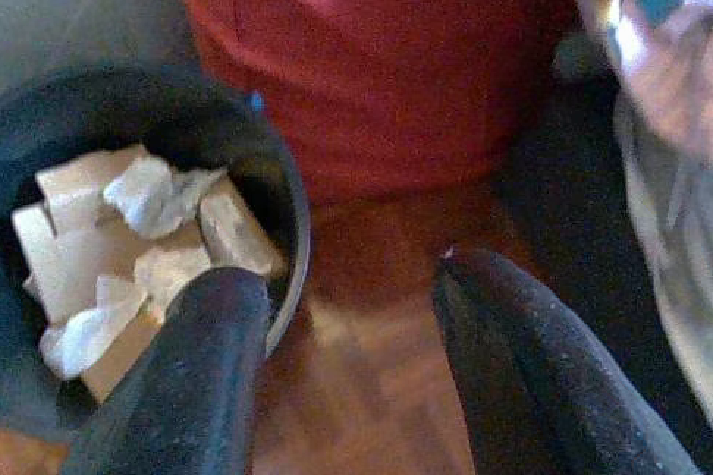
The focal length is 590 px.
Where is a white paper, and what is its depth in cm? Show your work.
Pixel: (71, 348)
Opposite edges: (50, 366), (131, 283)
Size in pixels = sqrt((131 - 50)^2 + (366 - 283)^2) = 116 px
Physical size: about 10.2 cm
Depth = focal length * physical size / size in pixels = 590 * 10.2 / 116 = 51.9 cm
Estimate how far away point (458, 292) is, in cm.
9.3
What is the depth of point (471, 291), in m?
0.086
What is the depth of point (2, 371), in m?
0.461
